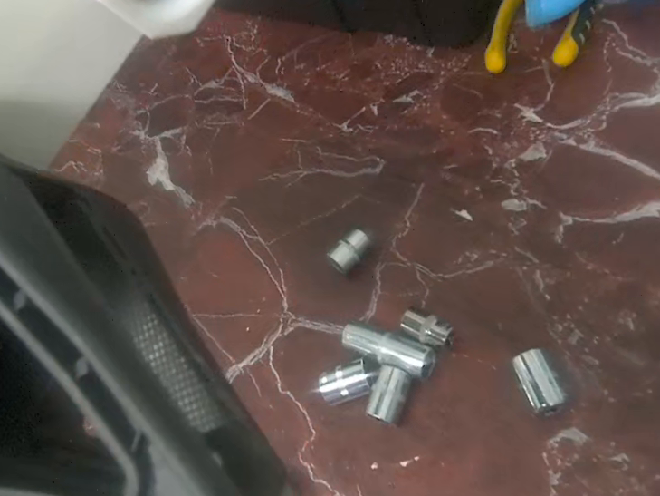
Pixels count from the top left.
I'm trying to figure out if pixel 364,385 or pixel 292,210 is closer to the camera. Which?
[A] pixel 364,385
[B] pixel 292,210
A
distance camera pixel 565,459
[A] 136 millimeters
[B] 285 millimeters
B
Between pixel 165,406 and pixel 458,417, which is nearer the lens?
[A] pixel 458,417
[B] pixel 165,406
B
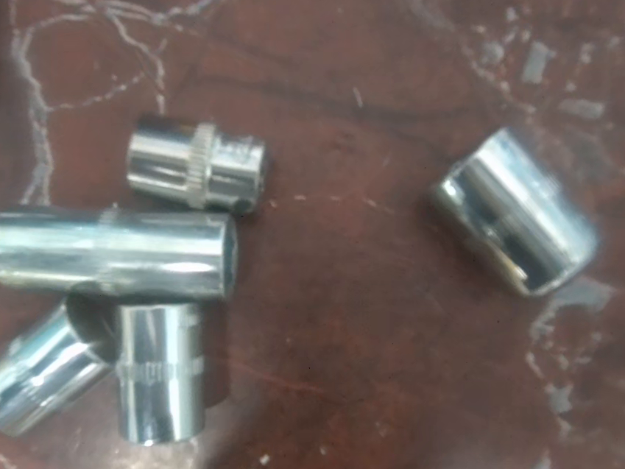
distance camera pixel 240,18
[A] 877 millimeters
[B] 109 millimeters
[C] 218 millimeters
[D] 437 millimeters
B
